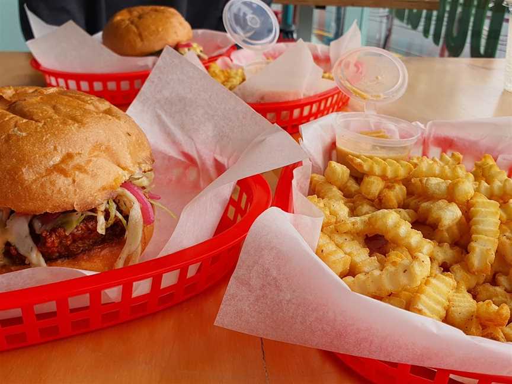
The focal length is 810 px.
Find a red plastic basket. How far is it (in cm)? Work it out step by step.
Location: (105, 82)
Endpoints: (46, 84), (234, 48)
Size in the image = sqrt((234 - 46)**2 + (84 - 48)**2) = 191 px
Physical size ~ 21.6 cm
Depth = focal length * physical size / size in the image = 810 * 21.6 / 191 = 91.6 cm
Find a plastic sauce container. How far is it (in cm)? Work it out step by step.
Location: (371, 92)
Endpoints: (367, 47), (377, 156)
Size in the image = sqrt((377 - 367)**2 + (156 - 47)**2) = 109 px
Physical size ~ 10.2 cm
Depth = focal length * physical size / size in the image = 810 * 10.2 / 109 = 75.8 cm
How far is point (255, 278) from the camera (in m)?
0.54
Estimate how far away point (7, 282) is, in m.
0.58
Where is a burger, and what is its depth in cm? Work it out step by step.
Location: (149, 31)
Endpoints: (104, 29), (191, 34)
Size in the image = sqrt((191 - 104)**2 + (34 - 29)**2) = 87 px
Physical size ~ 11.0 cm
Depth = focal length * physical size / size in the image = 810 * 11.0 / 87 = 102.4 cm
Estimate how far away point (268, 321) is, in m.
0.54
